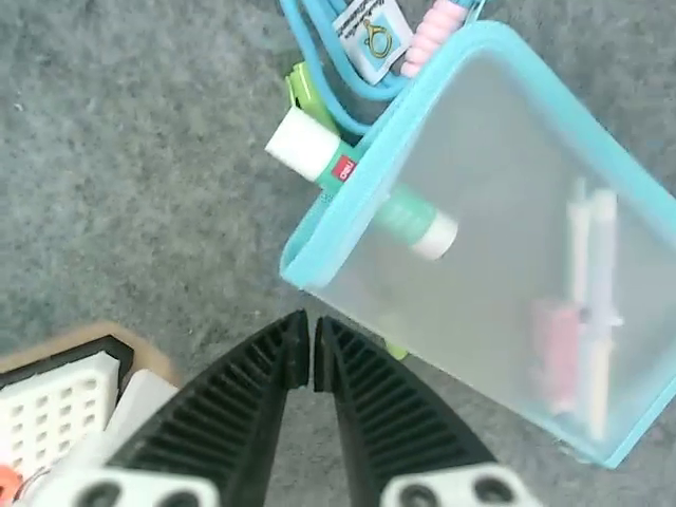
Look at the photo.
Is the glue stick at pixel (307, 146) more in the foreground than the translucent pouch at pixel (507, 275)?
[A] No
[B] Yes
B
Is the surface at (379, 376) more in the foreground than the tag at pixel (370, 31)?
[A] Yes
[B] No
A
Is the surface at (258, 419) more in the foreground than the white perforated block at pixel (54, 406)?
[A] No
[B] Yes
B
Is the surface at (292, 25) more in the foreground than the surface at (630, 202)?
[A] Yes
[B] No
A
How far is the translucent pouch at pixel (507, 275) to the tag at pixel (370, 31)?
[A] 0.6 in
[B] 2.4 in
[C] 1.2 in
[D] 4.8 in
D
